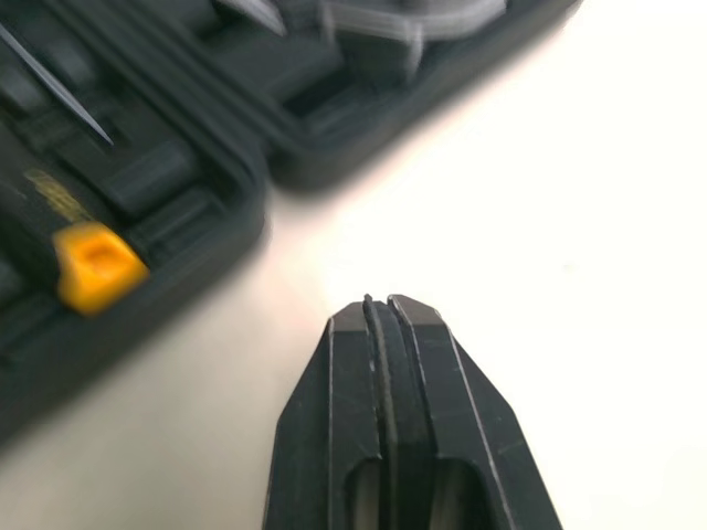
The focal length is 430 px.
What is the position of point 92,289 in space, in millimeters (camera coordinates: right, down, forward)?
(-70, 7, 116)

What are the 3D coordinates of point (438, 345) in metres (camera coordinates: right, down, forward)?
(0.014, 0.013, 0.070)

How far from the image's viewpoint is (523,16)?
19.7cm

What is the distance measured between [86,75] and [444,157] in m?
0.143

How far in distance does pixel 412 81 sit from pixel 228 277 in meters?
0.107

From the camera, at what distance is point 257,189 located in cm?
14.0

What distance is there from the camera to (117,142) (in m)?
0.151

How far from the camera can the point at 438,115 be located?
19.2cm

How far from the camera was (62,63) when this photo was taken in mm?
167

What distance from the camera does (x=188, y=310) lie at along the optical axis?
13.9 cm

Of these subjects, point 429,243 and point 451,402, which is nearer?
point 451,402

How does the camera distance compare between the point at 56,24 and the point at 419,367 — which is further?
the point at 56,24

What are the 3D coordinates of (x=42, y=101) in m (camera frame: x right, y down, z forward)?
(-0.115, -0.060, 0.161)

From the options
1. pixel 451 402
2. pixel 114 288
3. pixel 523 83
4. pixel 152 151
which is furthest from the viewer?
pixel 523 83

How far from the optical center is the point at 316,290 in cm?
14.7

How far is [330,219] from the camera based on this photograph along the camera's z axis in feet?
0.528

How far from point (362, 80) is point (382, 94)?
0.010 meters

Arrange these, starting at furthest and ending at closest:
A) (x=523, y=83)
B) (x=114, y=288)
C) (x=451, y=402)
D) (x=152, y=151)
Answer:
1. (x=523, y=83)
2. (x=152, y=151)
3. (x=114, y=288)
4. (x=451, y=402)

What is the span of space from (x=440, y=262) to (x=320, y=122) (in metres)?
0.069

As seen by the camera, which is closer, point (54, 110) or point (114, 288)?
point (114, 288)

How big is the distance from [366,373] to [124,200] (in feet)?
0.358

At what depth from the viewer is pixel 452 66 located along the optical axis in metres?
0.179

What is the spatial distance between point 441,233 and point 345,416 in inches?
4.39
